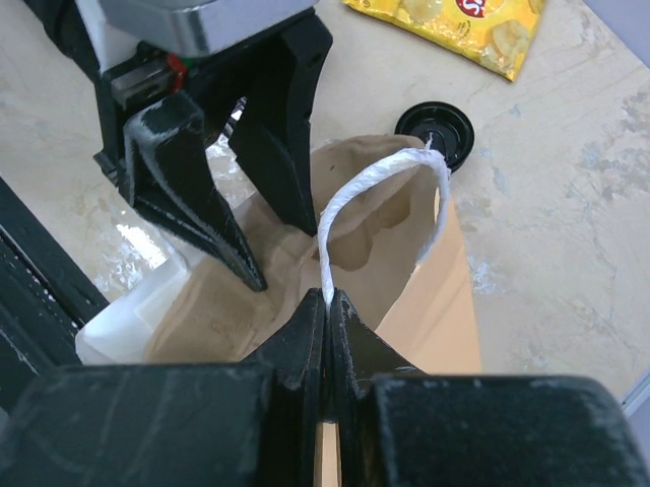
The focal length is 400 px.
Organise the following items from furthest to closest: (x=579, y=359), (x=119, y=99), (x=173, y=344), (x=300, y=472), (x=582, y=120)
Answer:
(x=582, y=120) > (x=579, y=359) > (x=173, y=344) > (x=119, y=99) > (x=300, y=472)

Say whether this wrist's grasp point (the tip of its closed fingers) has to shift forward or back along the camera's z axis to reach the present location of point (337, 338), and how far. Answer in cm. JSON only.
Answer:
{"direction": "back", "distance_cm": 5.3}

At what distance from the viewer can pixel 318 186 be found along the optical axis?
0.934 ft

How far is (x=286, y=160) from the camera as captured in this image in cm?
19.3

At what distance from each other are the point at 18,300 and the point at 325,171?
40.0 centimetres

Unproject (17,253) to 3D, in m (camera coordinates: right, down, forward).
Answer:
(-0.363, 0.004, 0.454)

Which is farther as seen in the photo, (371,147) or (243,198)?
(243,198)

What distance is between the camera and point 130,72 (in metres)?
0.125

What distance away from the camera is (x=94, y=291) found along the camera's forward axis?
1.492 ft

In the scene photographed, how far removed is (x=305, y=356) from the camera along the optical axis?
84 mm

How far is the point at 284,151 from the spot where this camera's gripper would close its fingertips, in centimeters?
7.9

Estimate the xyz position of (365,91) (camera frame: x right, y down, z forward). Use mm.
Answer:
(40, -196, 494)

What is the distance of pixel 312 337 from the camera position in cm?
9.6

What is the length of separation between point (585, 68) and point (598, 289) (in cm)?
28.6

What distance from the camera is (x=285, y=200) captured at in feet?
0.718

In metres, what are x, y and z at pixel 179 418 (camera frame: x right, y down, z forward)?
(-0.012, 0.013, 0.031)

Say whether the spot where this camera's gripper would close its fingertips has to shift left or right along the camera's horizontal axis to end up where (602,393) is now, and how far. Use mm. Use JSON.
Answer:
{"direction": "right", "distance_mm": 24}

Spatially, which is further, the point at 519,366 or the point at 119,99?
the point at 519,366

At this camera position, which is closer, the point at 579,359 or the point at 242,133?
the point at 242,133

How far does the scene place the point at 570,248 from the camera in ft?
1.598

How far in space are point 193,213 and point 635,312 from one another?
0.541 meters

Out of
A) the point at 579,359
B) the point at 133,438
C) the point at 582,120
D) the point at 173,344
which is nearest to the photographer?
the point at 133,438

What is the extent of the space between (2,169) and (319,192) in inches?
16.49

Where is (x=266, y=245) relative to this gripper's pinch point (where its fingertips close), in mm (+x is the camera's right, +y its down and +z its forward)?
(-35, -20, 72)

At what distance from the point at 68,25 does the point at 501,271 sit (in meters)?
0.462

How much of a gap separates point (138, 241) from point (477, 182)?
1.349 ft

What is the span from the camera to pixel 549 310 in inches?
18.81
